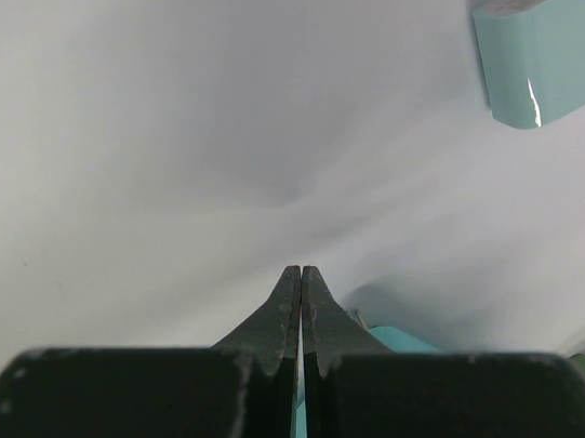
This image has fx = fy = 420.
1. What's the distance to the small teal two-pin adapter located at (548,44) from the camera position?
132 mm from the camera.
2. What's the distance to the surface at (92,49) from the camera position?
129 mm from the camera.
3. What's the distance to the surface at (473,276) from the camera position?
209 mm from the camera.
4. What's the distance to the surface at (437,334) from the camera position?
225 mm from the camera.
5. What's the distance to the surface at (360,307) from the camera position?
203 mm from the camera.
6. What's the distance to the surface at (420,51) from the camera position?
149 mm from the camera.
